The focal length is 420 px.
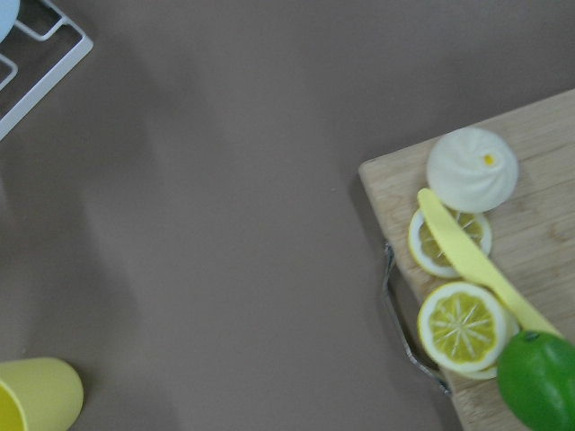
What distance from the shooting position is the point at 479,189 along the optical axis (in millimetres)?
270

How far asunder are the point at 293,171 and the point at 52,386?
22.3 centimetres

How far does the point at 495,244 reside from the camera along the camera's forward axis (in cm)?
30.0

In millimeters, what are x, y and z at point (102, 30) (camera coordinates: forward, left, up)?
(350, 155, 158)

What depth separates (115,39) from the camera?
1.143ft

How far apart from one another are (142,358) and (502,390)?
0.249 metres

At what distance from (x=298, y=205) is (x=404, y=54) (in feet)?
0.491

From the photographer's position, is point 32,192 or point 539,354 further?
point 32,192

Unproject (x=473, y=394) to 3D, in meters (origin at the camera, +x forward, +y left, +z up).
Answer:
(0.286, -0.127, -0.121)

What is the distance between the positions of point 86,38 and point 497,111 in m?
0.336

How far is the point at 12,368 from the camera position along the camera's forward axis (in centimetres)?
25.9

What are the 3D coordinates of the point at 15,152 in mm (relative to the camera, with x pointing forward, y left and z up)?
(338, 221, 53)

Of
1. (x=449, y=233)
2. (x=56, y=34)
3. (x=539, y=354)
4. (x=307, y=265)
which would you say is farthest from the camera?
(x=56, y=34)

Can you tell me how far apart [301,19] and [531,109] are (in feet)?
0.632

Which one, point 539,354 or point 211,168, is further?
point 211,168

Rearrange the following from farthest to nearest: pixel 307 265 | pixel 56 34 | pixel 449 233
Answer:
1. pixel 56 34
2. pixel 307 265
3. pixel 449 233

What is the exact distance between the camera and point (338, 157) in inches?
12.89

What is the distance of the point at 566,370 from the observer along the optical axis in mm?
239

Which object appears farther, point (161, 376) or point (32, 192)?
point (32, 192)

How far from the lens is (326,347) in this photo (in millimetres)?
308

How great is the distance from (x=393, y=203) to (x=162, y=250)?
0.178 m

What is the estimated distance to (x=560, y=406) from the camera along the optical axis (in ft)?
0.773

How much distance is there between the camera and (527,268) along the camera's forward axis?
0.297 metres
